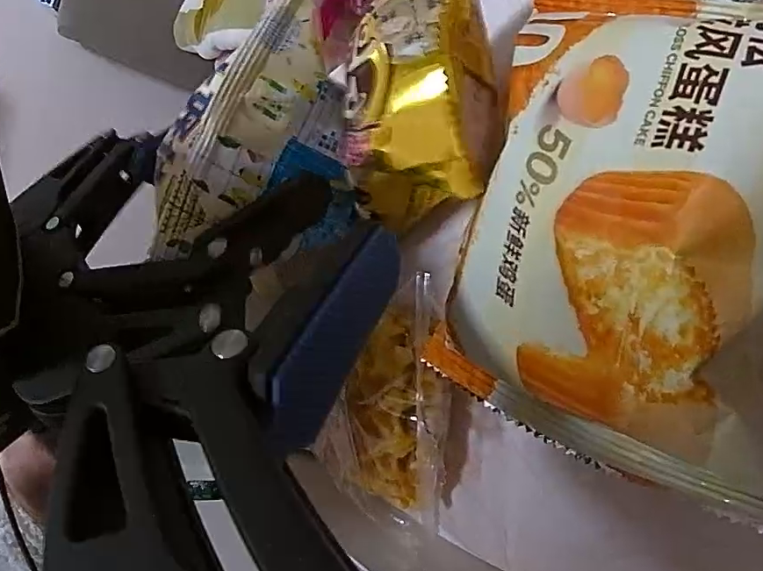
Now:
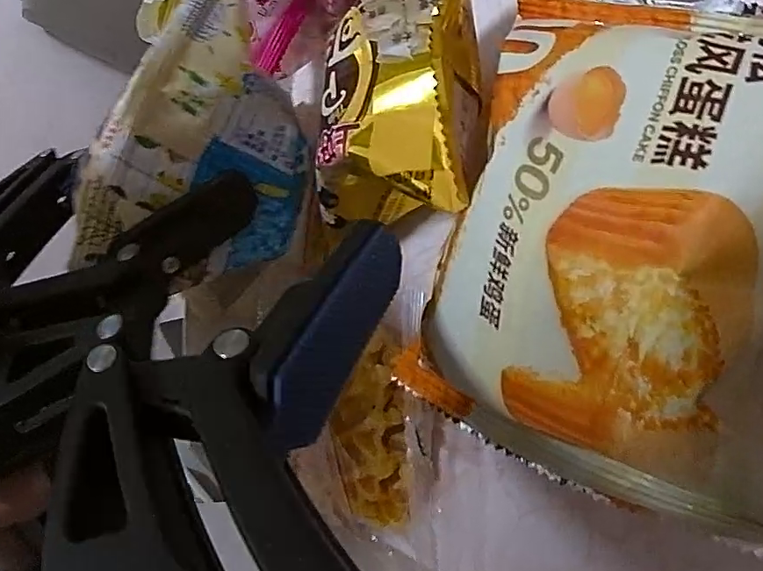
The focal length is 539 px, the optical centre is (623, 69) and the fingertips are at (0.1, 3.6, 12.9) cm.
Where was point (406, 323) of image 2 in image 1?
[427, 309]
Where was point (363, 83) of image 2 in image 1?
[380, 84]
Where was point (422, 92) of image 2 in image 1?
[435, 88]
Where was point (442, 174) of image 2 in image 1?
[458, 164]
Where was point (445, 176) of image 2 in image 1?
[461, 165]
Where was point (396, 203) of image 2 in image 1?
[426, 194]
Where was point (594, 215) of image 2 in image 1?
[597, 197]
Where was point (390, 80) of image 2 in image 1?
[404, 79]
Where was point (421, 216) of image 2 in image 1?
[451, 204]
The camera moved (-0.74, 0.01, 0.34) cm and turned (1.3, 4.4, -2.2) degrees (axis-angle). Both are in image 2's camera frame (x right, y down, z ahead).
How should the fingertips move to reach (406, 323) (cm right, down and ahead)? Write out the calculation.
Match in image 1: (427, 309)
Lens distortion: too large to triangulate
Estimated depth ≈ 13.2 cm
Right of the camera ≈ -6.2 cm
Down from the camera ≈ 7.2 cm
Offset = (right, down, depth) - fingertips = (-6.2, 7.2, 13.2) - (0.1, 3.6, 12.9) = (-6.3, 3.6, 0.3) cm
Between the fingers? no
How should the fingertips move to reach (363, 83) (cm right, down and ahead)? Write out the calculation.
Match in image 1: (380, 84)
Lens distortion: too large to triangulate
Estimated depth ≈ 13.4 cm
Right of the camera ≈ -7.1 cm
Down from the camera ≈ 0.4 cm
Offset = (right, down, depth) - fingertips = (-7.1, 0.4, 13.4) - (0.1, 3.6, 12.9) = (-7.2, -3.2, 0.5) cm
Between the fingers? no
